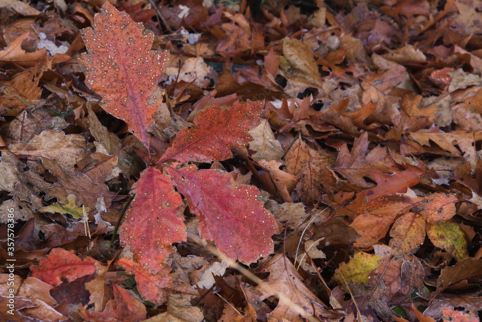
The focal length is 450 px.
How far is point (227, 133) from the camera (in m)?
0.452
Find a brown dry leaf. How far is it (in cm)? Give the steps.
Pixel: (53, 149)
Endpoints: (9, 145), (87, 150)
Size in the image = √((87 - 9)² + (150 - 145)²) = 78 px
True size ≈ 9.2 cm
Depth = focal length × true size / size in the image = 450 × 9.2 / 78 = 53.1 cm
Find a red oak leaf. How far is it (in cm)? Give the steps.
Pixel: (227, 213)
Endpoints: (168, 167), (269, 253)
Size in the image = √((269 - 168)² + (253 - 167)²) = 133 px
True size ≈ 12.5 cm
Depth = focal length × true size / size in the image = 450 × 12.5 / 133 = 42.3 cm
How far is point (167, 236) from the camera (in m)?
0.408
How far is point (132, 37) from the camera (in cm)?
44.0
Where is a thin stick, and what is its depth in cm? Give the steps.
Pixel: (120, 220)
Endpoints: (109, 247), (131, 194)
Size in the image = √((131 - 109)² + (247 - 194)²) = 57 px
True size ≈ 6.0 cm
Depth = focal length × true size / size in the image = 450 × 6.0 / 57 = 47.4 cm
